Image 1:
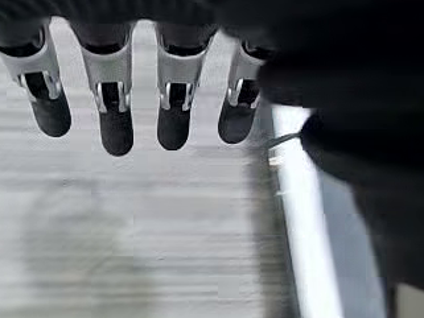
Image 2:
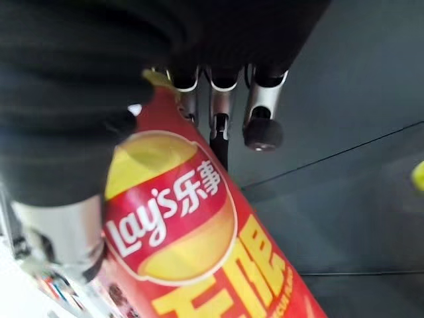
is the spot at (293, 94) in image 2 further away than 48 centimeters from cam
no
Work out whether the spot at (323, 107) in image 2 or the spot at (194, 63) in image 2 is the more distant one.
Comparing the spot at (323, 107) in image 2 with the spot at (194, 63) in image 2, the object at greater depth is the spot at (323, 107) in image 2.
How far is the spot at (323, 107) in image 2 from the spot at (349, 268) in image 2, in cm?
The spot at (323, 107) in image 2 and the spot at (349, 268) in image 2 sit about 38 centimeters from each other.
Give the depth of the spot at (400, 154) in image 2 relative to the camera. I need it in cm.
The estimated depth of the spot at (400, 154) in image 2 from the camera is 26 centimeters.
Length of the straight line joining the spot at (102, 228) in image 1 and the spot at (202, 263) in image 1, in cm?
Taking depth into account, the spot at (102, 228) in image 1 and the spot at (202, 263) in image 1 are 16 centimeters apart.
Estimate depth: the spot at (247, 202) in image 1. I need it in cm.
Seen from the camera, the spot at (247, 202) in image 1 lies at a depth of 67 centimeters.
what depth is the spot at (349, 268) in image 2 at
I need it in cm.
Measured from the camera, the spot at (349, 268) in image 2 is 45 centimeters away.
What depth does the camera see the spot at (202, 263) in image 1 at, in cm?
The range from the camera to the spot at (202, 263) in image 1 is 61 centimeters.
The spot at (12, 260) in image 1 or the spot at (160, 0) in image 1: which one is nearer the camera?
Of the spot at (12, 260) in image 1 and the spot at (160, 0) in image 1, the lower depth value goes to the spot at (160, 0) in image 1.
